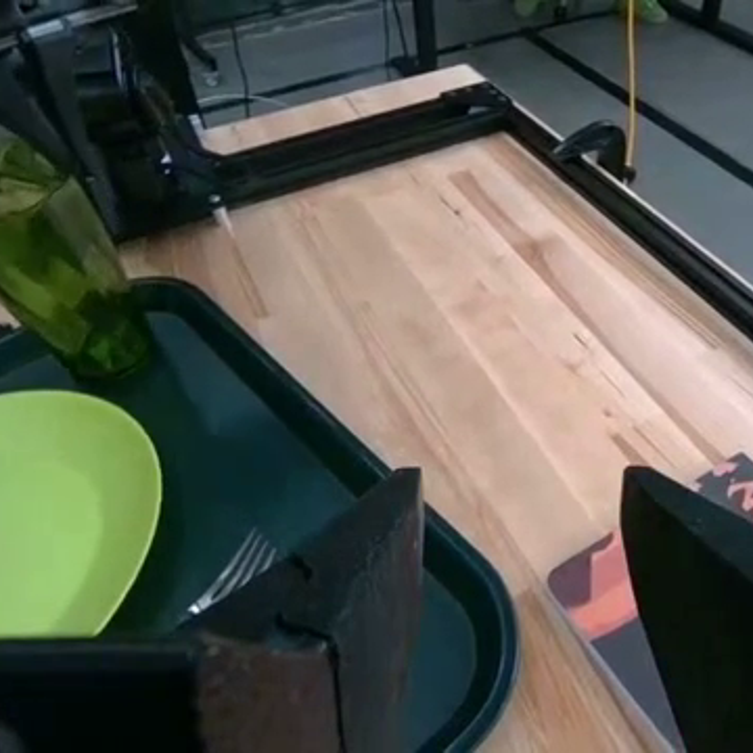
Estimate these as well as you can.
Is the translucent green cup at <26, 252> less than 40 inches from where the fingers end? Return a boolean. True
